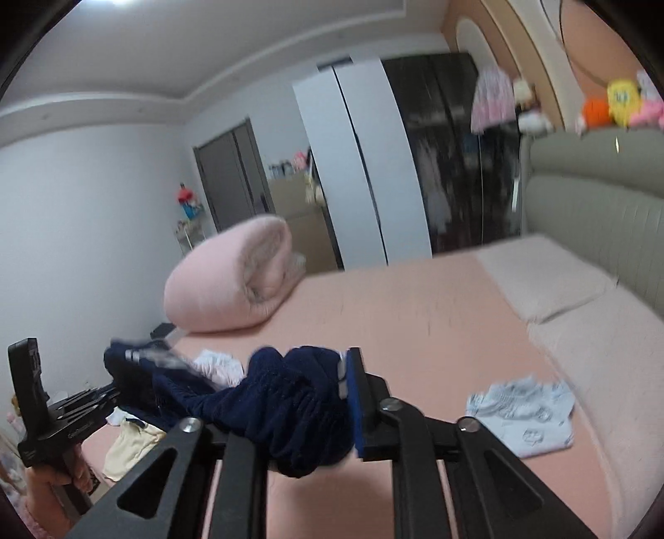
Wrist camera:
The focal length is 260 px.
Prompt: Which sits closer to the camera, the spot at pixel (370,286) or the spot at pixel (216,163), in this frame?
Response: spot at pixel (370,286)

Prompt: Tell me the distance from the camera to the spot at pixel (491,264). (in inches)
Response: 38.1

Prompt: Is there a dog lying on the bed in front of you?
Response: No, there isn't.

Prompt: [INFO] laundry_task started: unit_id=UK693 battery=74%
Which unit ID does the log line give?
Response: The log line gives the unit ID as UK693.

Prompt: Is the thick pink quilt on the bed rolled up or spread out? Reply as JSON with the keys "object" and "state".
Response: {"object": "pink quilt", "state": "rolled up"}

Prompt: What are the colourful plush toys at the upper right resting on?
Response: They are resting on top of the bed's padded headboard.

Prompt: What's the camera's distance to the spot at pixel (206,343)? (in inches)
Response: 41.3

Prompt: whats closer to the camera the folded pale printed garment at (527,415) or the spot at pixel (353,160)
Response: folded pale printed garment at (527,415)

